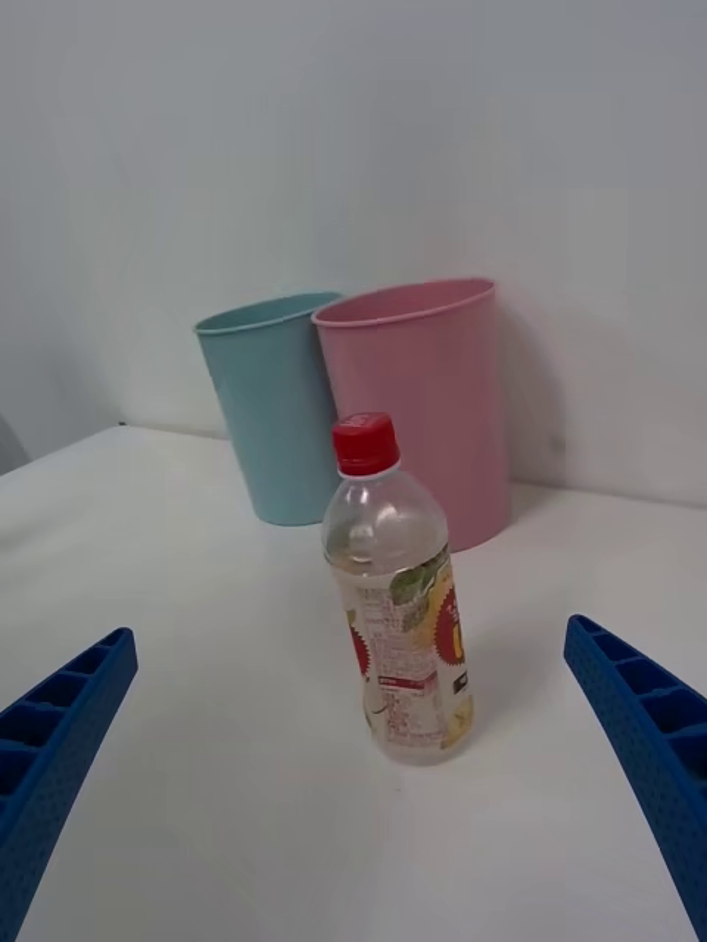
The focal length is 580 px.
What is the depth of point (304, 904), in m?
0.289
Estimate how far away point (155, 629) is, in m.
0.520
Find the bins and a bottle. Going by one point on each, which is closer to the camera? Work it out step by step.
Bins: at (398, 398), depth ≈ 47.6 cm
Bottle: at (395, 598), depth ≈ 29.3 cm
Depths: 29.3 < 47.6
Answer: bottle
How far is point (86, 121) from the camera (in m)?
0.805
